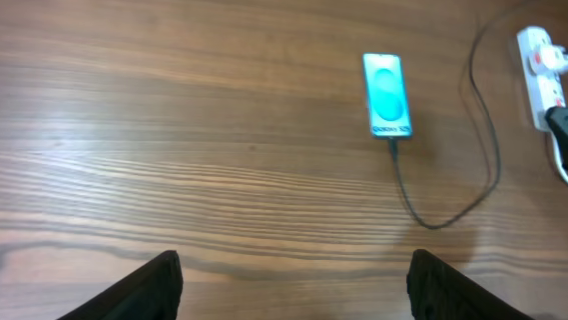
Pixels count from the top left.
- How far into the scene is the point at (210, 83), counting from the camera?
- 477 millimeters
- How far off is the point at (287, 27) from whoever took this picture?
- 522 millimeters
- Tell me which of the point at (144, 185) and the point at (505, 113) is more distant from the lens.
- the point at (505, 113)
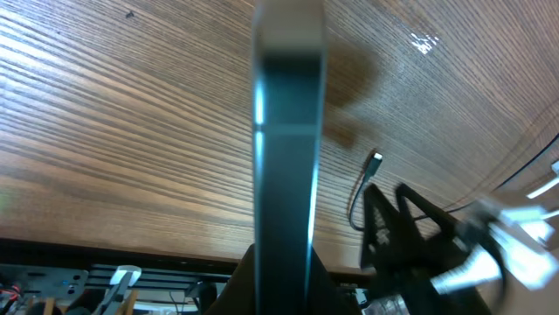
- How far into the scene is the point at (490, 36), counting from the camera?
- 231 millimeters
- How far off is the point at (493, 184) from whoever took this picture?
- 400 millimeters
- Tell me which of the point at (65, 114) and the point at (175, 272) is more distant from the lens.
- the point at (175, 272)
